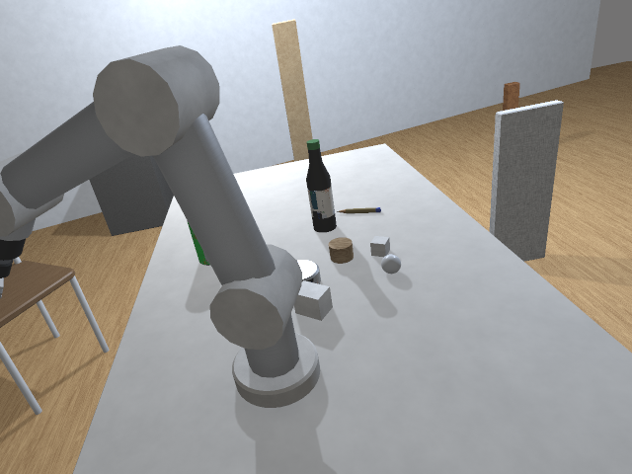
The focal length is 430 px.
In camera coordinates, the block near (313, 300) has a depth of seventy-nine centimetres.
The direct distance between the bottle near (320, 191) and the block near (313, 300) works out to thirty-five centimetres.
From the lens, the surface at (345, 255) is about ninety-seven centimetres away.
The bottle near (320, 191) is farther from the camera than the surface at (197, 133) by fifty-six centimetres.
Comparing how far the cylinder near (341, 250) and the surface at (593, 368) are from the camera, the nearer is the surface at (593, 368).
